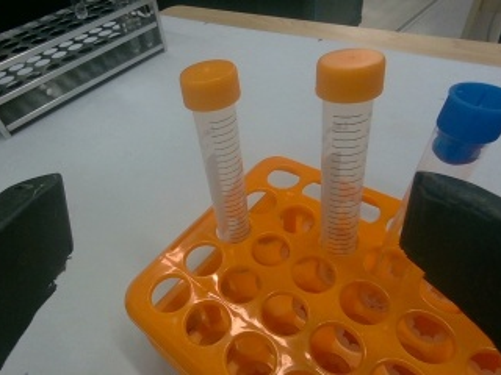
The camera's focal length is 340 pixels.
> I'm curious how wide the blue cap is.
approx. 0.015 m
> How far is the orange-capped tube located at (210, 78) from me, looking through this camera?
approx. 0.116 m
